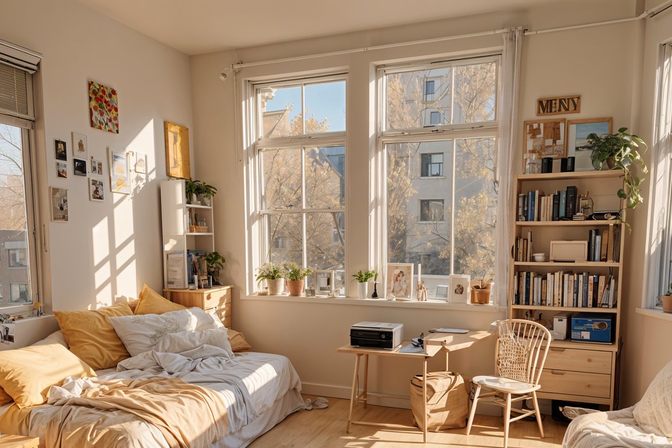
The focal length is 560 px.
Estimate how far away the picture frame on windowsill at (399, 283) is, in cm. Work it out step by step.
Edges: (400, 263), (400, 299)
Actual size ~ 30.9 cm
Size in pixels = 299 - 263 = 36 px
Distance from the camera = focal length * actual size / size in pixels = 560 * 30.9 / 36 = 480.7 cm
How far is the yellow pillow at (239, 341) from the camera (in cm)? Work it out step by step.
Edges: (234, 329), (234, 352)
Actual size ~ 19.4 cm
Size in pixels = 352 - 329 = 23 px
Distance from the camera = focal length * actual size / size in pixels = 560 * 19.4 / 23 = 472.3 cm
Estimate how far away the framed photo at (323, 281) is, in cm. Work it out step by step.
Edges: (324, 270), (324, 295)
Actual size ~ 23.2 cm
Size in pixels = 295 - 270 = 25 px
Distance from the camera = focal length * actual size / size in pixels = 560 * 23.2 / 25 = 519.7 cm
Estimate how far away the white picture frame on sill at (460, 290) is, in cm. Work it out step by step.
Edges: (459, 274), (459, 303)
Actual size ~ 23.7 cm
Size in pixels = 303 - 274 = 29 px
Distance from the camera = focal length * actual size / size in pixels = 560 * 23.7 / 29 = 457.7 cm
